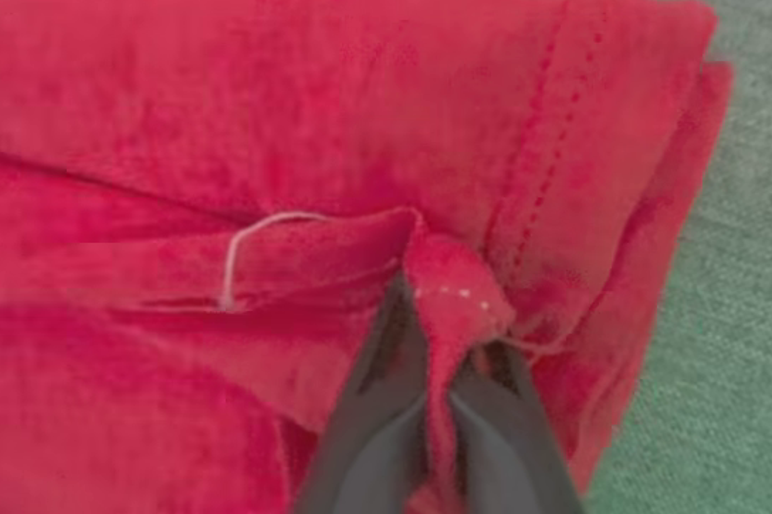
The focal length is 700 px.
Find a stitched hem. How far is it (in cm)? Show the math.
Location: (557, 122)
Edge pixels: (538, 353), (642, 24)
Size in pixels = sqrt((642 - 538)^2 + (353 - 24)^2) = 345 px
True size ≈ 4.6 cm
Distance = focal length * true size / size in pixels = 700 * 4.6 / 345 = 9.3 cm
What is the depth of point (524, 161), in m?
0.093
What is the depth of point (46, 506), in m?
0.115
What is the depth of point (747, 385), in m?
0.104
